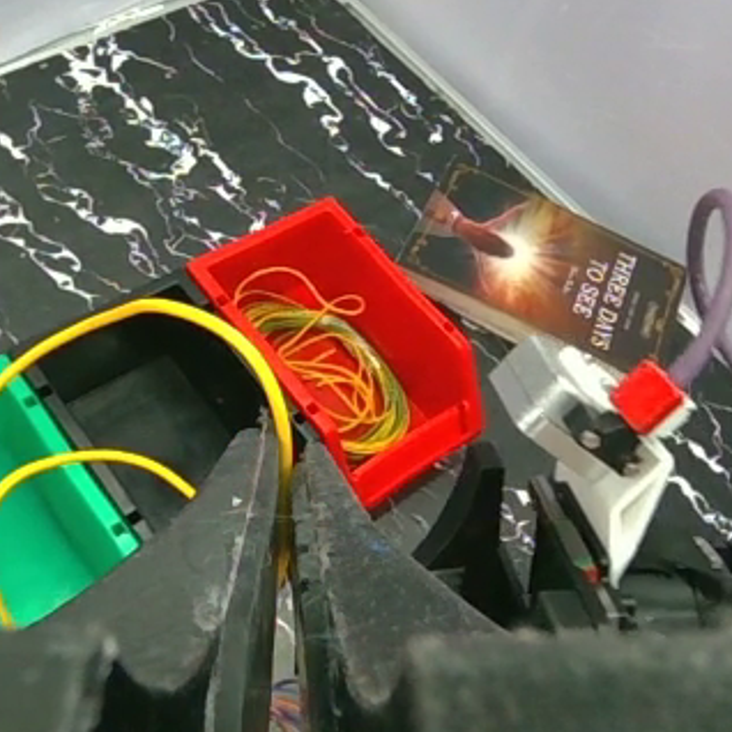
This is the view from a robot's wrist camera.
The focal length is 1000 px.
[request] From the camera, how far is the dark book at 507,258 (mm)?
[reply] It's about 760 mm away.
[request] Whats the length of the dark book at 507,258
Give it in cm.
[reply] It measures roughly 20.1 cm.
